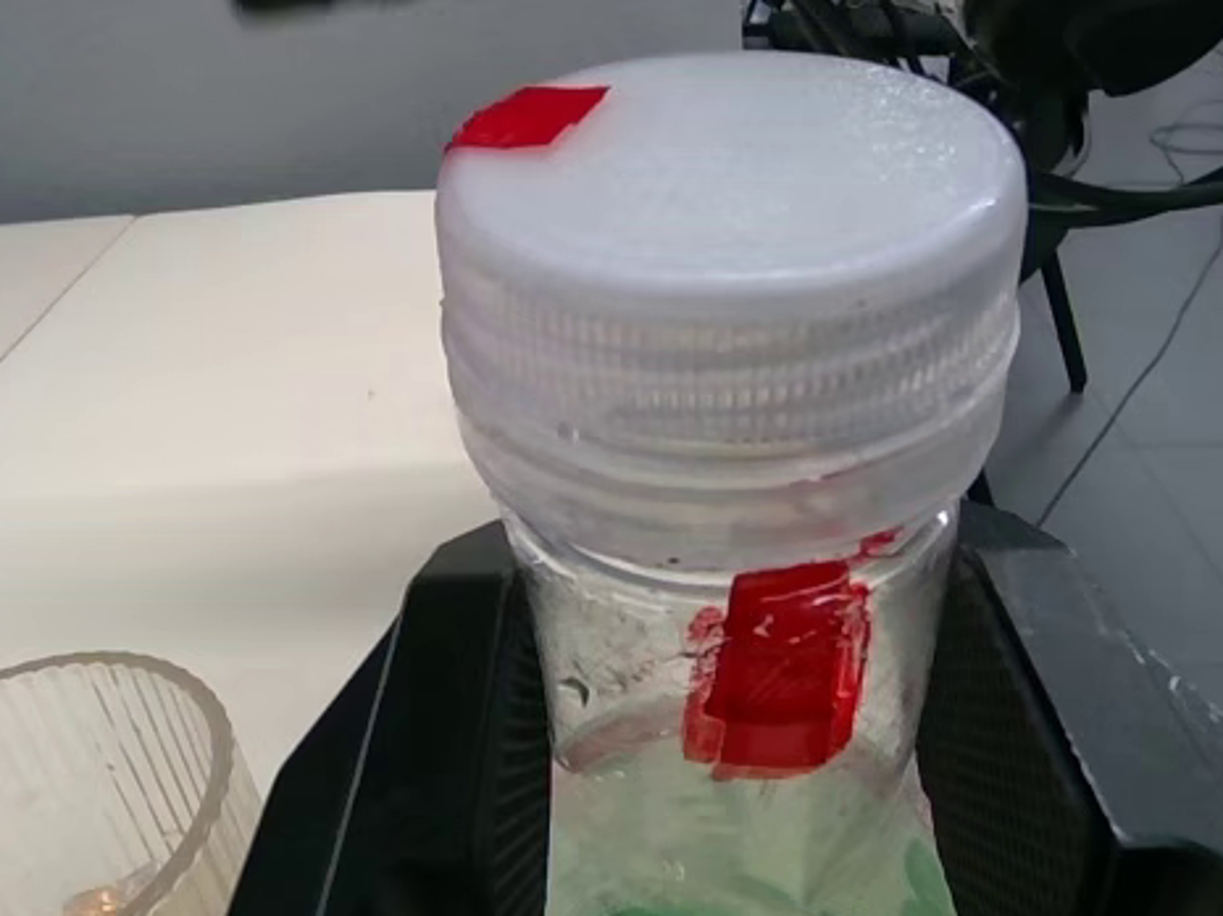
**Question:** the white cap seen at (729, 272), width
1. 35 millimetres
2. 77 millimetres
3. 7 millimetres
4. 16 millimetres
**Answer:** 1. 35 millimetres

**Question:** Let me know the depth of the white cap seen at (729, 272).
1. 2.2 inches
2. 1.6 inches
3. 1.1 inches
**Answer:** 1. 2.2 inches

